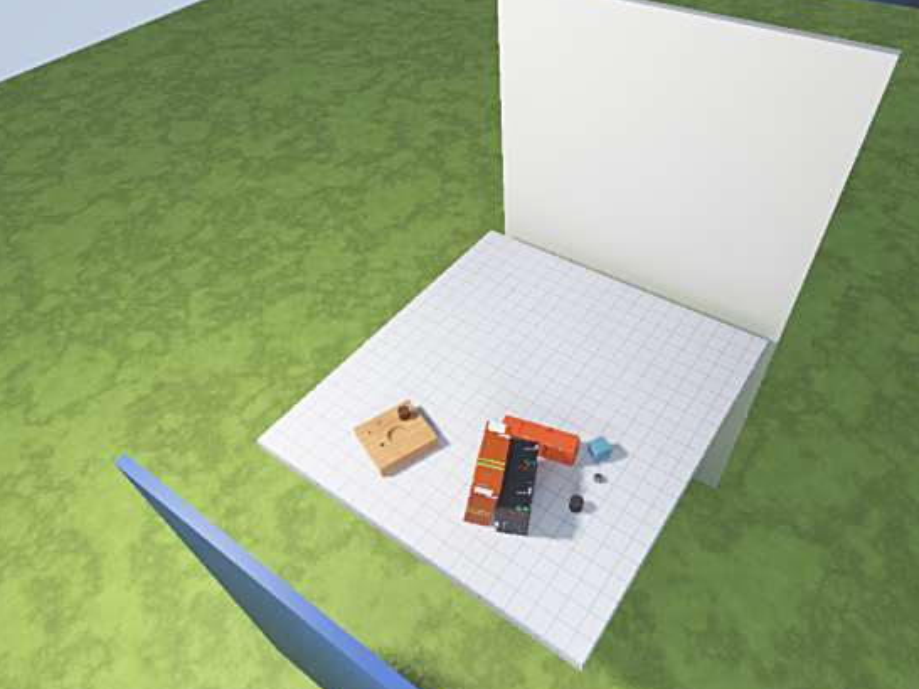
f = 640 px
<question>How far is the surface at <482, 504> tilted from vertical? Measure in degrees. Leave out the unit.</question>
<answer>0</answer>
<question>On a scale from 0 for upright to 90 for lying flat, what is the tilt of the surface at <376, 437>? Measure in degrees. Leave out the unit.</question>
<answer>90</answer>
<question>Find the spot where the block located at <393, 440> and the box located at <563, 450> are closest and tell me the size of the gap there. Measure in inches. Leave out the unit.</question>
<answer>4.3</answer>
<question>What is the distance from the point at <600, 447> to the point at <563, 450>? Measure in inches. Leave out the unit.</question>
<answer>2.7</answer>
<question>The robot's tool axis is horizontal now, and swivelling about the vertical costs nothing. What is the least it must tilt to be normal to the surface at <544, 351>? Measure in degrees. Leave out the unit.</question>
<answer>90</answer>
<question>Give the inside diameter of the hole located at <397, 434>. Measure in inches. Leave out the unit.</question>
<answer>1.5</answer>
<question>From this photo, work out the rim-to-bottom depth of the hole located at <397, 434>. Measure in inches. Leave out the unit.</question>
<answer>0.3</answer>
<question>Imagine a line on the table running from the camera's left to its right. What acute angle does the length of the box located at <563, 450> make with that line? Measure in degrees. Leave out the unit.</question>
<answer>24</answer>
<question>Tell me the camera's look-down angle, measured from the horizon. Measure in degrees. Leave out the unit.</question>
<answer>46</answer>
